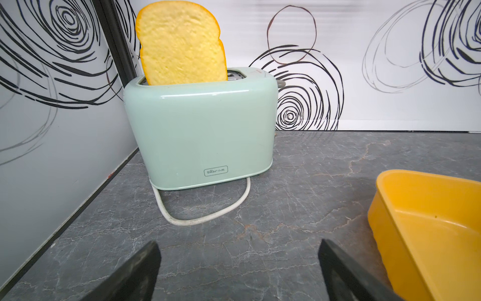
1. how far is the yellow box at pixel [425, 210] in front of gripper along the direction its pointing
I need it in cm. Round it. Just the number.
12
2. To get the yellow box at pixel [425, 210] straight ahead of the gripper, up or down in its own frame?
down
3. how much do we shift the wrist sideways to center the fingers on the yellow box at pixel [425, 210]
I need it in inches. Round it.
right by 11
